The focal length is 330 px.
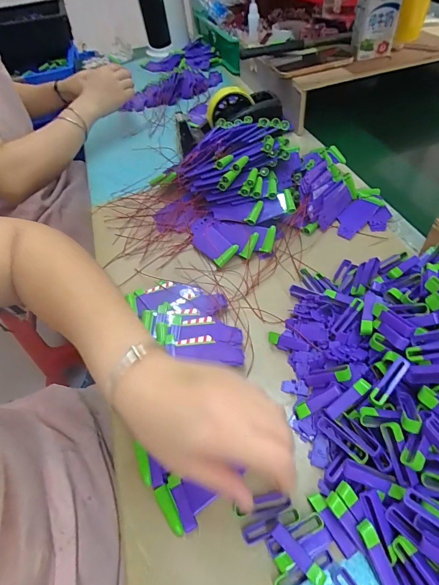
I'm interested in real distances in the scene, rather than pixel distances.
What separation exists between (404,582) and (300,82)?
685 millimetres

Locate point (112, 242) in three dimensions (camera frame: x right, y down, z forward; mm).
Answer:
(-163, -78, 505)

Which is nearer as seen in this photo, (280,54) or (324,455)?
(324,455)

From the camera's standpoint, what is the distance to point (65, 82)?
765mm

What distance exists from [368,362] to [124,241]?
377 mm

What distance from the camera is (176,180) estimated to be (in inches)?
20.00

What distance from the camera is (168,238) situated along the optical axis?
489 millimetres

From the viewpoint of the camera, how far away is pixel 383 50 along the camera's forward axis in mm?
606

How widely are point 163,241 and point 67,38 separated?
1007 mm

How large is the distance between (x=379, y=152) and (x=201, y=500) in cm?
75.5

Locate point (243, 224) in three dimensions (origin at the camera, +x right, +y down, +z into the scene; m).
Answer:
(0.034, -0.096, 0.454)

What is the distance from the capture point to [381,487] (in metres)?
0.25

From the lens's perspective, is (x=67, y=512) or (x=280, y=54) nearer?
(x=67, y=512)

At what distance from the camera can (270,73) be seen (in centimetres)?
63.2

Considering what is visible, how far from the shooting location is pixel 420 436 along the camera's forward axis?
0.24 meters

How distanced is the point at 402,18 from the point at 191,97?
51.5 cm

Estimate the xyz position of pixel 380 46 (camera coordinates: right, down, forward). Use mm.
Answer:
(304, -466, 599)

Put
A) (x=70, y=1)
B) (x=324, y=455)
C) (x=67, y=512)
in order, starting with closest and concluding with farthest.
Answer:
1. (x=324, y=455)
2. (x=67, y=512)
3. (x=70, y=1)

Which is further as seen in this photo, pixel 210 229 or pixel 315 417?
pixel 210 229

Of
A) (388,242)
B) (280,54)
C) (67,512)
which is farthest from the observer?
(280,54)

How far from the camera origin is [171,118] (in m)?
0.71

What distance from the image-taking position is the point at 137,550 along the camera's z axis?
0.887 feet

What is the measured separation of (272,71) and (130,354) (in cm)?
64.1
